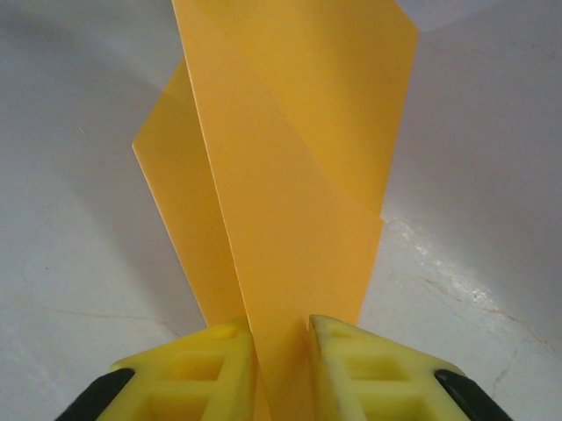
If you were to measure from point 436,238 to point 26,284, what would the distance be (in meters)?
0.143

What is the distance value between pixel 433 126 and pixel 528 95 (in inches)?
1.98

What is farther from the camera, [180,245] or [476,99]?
[476,99]

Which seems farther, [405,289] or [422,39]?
[422,39]

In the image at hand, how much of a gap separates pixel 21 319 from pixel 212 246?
0.213ft

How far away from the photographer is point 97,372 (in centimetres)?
10.5

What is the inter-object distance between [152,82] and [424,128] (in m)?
0.117

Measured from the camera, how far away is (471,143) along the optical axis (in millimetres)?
142

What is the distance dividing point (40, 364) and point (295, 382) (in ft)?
0.262

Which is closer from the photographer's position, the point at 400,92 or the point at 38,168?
the point at 38,168

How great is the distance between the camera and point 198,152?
0.132m

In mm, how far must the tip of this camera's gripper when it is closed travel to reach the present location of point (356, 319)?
32

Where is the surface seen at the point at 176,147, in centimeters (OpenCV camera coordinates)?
(-4.0, -2.4, 13.3)

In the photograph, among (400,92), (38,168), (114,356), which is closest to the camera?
(114,356)

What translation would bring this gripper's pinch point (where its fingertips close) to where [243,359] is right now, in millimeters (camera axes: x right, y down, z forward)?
(-9, -4, -25)

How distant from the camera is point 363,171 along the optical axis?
133mm

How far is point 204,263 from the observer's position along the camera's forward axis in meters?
0.117

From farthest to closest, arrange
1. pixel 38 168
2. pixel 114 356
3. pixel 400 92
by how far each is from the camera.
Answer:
pixel 400 92, pixel 38 168, pixel 114 356

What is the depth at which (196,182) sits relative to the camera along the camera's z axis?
0.127 m

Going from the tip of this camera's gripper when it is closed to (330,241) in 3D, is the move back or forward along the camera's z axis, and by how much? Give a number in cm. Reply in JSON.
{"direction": "forward", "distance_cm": 2.5}

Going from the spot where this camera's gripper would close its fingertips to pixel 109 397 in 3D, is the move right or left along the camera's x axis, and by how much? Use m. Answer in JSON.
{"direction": "left", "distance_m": 0.029}

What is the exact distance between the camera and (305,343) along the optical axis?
0.092 m

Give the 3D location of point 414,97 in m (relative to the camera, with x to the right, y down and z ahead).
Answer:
(0.059, -0.049, 0.149)

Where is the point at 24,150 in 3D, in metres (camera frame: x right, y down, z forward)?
(-0.098, -0.023, 0.131)

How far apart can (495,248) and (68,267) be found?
15.2cm

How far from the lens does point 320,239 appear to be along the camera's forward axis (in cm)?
11.8

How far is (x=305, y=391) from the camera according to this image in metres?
0.087
